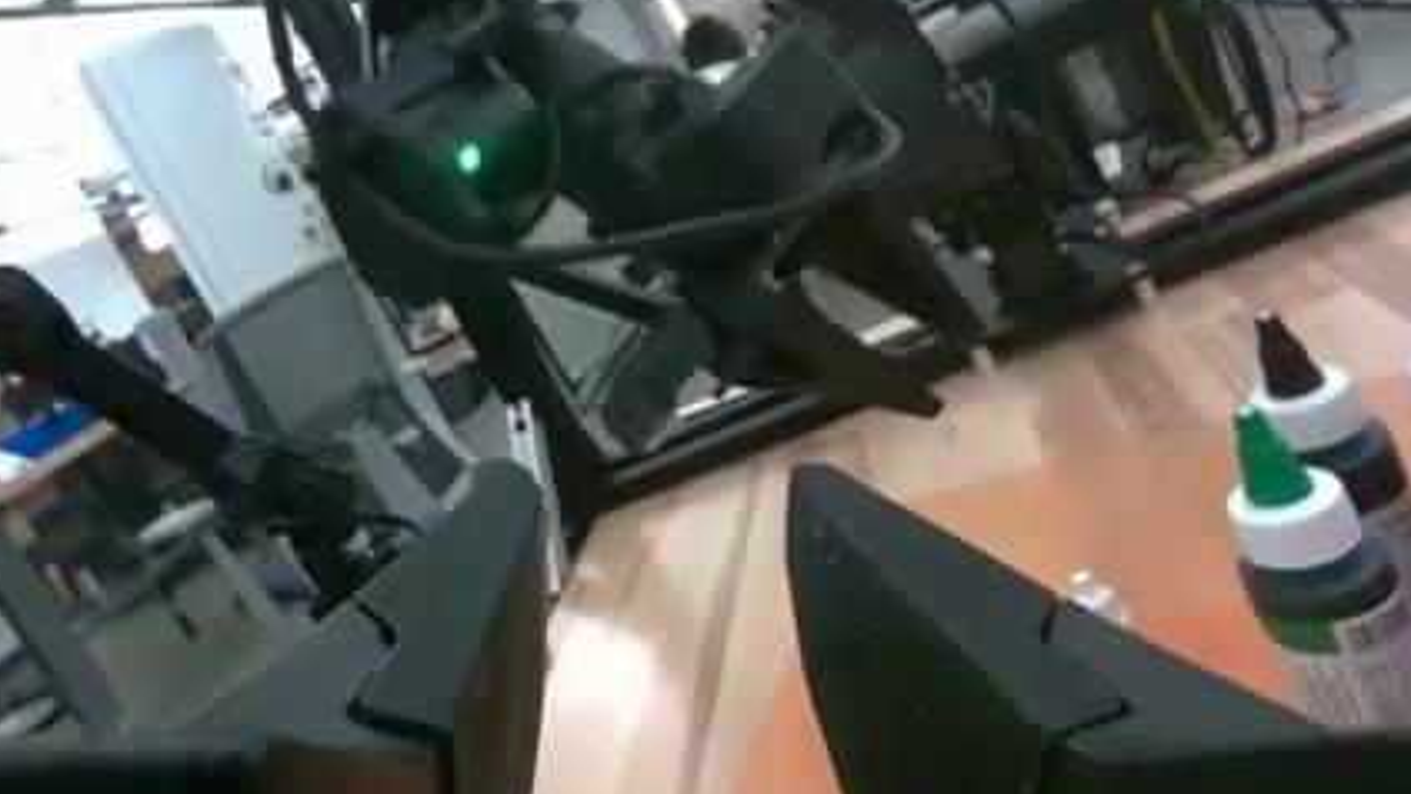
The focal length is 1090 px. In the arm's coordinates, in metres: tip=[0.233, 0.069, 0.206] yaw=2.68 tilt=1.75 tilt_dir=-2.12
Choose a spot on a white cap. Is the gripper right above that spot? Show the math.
White cap: at (1299, 538)
Where the gripper would land: below the picture
Error right in the picture ~ 0.130 m
Error up in the picture ~ 0.152 m
Picture right, in the arm's axes = (cos(yaw), sin(yaw)) = (cos(2.68), sin(2.68)) = (-0.895, 0.445)
Picture up, in the arm's axes = (-sin(yaw), cos(yaw)) = (-0.445, -0.895)
Move = error right * picture right + error up * picture up = 0.130 * (-0.895, 0.445) + 0.152 * (-0.445, -0.895) = (-0.184, -0.078) m
New position = tip + move = (0.233, 0.069) + (-0.184, -0.078) = (0.049, -0.009) m
Distance to move = sqrt((-0.184)**2 + (-0.078)**2) = 0.200 m
Lined up (within 0.02 m)? 0.200 >= 0.02, so no
